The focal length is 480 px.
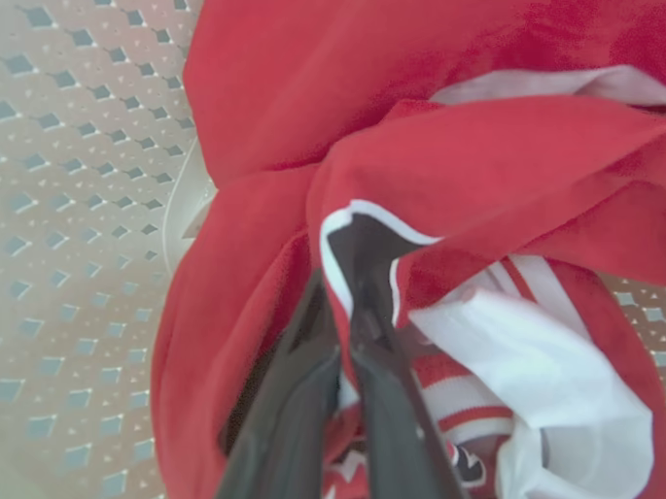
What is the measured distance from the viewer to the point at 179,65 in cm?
18.6

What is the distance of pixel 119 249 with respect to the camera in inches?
7.65

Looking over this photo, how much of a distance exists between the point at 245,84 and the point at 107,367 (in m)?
0.11

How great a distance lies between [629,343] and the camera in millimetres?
139

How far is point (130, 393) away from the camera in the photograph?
0.536ft

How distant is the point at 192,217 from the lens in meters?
0.22

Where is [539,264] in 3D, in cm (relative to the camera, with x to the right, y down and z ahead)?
(6.2, 0.5, 14.1)

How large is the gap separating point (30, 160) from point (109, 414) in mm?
82

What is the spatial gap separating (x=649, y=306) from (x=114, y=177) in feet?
0.67

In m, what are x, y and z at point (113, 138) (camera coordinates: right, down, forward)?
(-0.080, -0.041, 0.173)

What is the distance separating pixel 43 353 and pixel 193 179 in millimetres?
101

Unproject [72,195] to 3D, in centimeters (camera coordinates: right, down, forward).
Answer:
(-9.0, -1.9, 16.3)

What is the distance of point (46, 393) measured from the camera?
138 mm

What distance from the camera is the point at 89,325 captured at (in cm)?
16.9

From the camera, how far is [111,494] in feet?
0.42

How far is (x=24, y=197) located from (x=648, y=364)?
0.19 meters

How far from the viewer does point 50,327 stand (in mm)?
152

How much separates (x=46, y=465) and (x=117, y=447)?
0.02m
